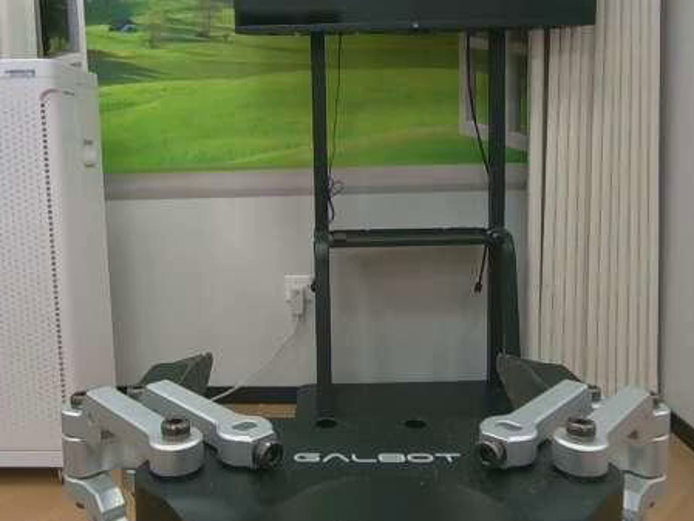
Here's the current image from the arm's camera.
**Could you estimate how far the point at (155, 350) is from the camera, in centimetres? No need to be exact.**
202cm

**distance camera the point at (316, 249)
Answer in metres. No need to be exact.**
1.71m

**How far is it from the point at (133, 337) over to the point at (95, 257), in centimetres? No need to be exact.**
48cm

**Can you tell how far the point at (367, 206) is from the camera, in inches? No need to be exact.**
76in

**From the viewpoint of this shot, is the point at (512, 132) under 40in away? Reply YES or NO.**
NO

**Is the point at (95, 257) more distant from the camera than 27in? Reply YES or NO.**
YES

